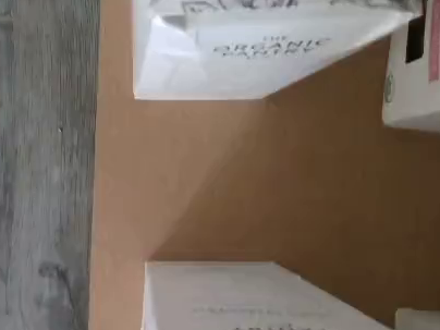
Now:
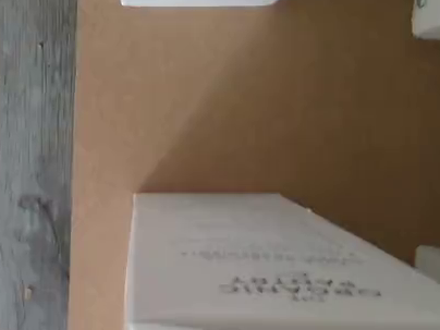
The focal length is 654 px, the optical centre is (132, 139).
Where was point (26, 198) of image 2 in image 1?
[45, 266]
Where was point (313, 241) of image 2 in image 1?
[298, 301]
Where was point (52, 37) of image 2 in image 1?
[71, 122]
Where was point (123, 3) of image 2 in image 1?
[137, 97]
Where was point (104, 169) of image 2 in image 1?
[119, 240]
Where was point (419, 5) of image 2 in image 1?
[387, 101]
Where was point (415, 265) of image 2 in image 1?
[393, 323]
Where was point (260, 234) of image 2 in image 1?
[256, 296]
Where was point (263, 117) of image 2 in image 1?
[257, 194]
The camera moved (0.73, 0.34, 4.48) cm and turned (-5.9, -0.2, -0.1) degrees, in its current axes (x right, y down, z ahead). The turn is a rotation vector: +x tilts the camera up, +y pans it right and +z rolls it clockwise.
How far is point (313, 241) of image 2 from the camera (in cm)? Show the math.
Match in image 1: (298, 301)
Lens distortion: small
Corrected for the turn = (298, 301) rotated by (5.9, 0.2, 0.1) degrees = (297, 231)
Disparity in x = 297 - 313 = -16 px
Pixels from centre = 297 - 132 = 165 px
Depth = (focal length × move right - pixels from centre × move ahead) / disparity = (654 × 0.73 - 165 × 4.48) / (-16) = (477.42 - 739.2) / (-16) = -261.78 / (-16) = 16.4 cm
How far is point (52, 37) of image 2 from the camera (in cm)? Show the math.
Match in image 1: (71, 122)
Lens distortion: small
Corrected for the turn = (71, 122) rotated by (5.9, 0.2, 0.1) degrees = (73, 54)
Disparity in x = 73 - 52 = 21 px
Pixels from centre = 73 - 132 = -59 px
Depth = (focal length × move right - pixels from centre × move ahead) / disparity = (654 × 0.73 - (-59) × 4.48) / 21 = (477.42 - (-264.32)) / 21 = 741.74 / 21 = 35.3 cm
